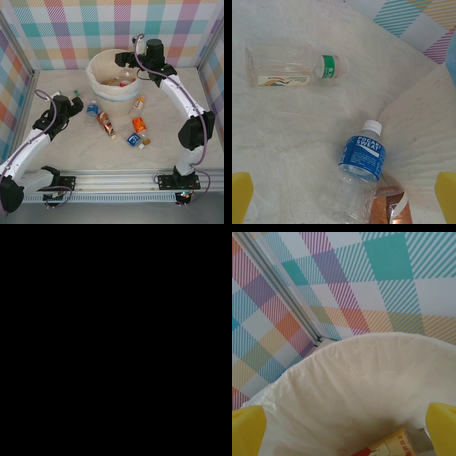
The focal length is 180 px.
Q: If I want the fingers aimed exactly at the brown-labelled bottle at [389, 207], how do I shift them without going forward? Tell me briefly.
A: Adjust 2.5 in right and 5.9 in down.
Q: Tell me how far the end effector's fingertips are from the Pocari Sweat bottle at [361, 161]. Tell me briefly.
A: That's about 6.4 in.
Q: How far must you still advance to be level with the brown-labelled bottle at [389, 207]? Tell me briefly.
A: 3.8 in ahead.
